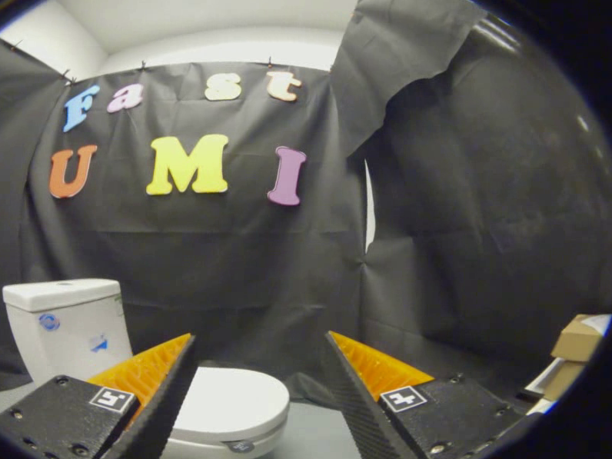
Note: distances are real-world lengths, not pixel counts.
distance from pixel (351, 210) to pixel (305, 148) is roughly 0.411 m
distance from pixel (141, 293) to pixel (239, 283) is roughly 0.483 m
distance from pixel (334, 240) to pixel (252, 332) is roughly 0.631 m
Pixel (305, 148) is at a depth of 1.149 m.
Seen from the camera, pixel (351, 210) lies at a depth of 1.059 m.
